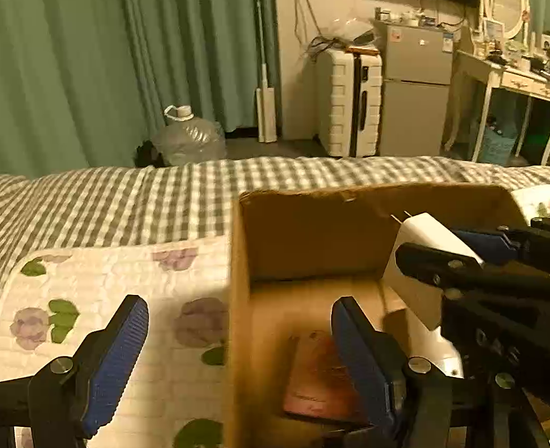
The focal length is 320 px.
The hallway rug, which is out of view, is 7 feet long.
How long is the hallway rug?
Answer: 7 feet
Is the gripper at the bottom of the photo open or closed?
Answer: The gripper at the bottom is open, with its two fingers apart.
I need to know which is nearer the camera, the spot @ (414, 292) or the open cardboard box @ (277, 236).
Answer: spot @ (414, 292)
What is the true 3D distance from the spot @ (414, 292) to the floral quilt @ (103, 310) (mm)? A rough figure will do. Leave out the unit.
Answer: 247
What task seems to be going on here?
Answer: It looks like robot grippers are moving items into or out of a cardboard box.
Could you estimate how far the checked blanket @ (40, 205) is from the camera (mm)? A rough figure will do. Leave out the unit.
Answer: 353
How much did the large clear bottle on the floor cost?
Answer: Can't tell from the photo.
